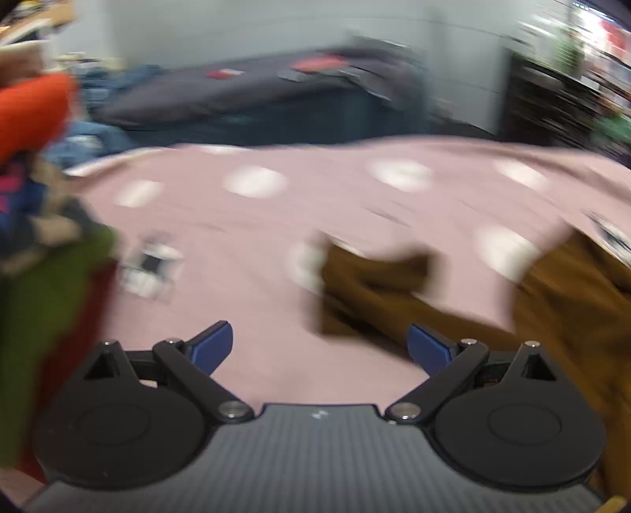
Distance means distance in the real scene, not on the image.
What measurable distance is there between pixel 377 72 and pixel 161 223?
0.685 m

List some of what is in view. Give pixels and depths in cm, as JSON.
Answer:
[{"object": "brown garment", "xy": [375, 288], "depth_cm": 23.5}, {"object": "bed cover", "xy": [256, 245], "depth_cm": 31.0}]

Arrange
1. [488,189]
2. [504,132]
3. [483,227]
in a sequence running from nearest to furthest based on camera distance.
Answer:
[483,227]
[488,189]
[504,132]

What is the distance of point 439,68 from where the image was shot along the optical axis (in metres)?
1.106

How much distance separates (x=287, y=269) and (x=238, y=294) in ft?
0.177

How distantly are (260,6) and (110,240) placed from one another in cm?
154.6

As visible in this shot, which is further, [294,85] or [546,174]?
[294,85]

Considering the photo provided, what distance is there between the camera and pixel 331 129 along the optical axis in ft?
2.648

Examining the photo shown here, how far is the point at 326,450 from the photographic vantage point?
49 millimetres

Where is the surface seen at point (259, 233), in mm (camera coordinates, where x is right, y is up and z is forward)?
(-67, 25, 323)

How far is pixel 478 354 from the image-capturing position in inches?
3.21

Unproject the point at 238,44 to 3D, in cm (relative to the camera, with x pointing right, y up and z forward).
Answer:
(-45.7, 118.7, 129.6)

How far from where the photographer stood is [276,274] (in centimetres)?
28.1

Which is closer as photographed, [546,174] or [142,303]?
[142,303]

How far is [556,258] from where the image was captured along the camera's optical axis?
23.7cm

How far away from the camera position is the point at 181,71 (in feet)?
4.273

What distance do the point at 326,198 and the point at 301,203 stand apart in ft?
0.104

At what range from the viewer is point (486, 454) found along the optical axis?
0.042 meters
